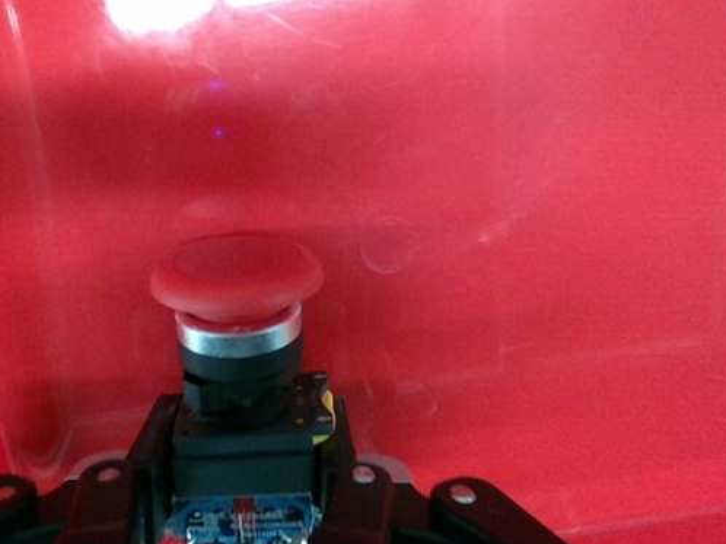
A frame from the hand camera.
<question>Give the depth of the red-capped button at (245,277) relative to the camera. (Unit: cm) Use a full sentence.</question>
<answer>The distance from the camera to the red-capped button at (245,277) is 12 cm.</answer>
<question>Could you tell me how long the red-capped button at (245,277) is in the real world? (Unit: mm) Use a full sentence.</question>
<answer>The overall length of the red-capped button at (245,277) works out to 41 mm.</answer>
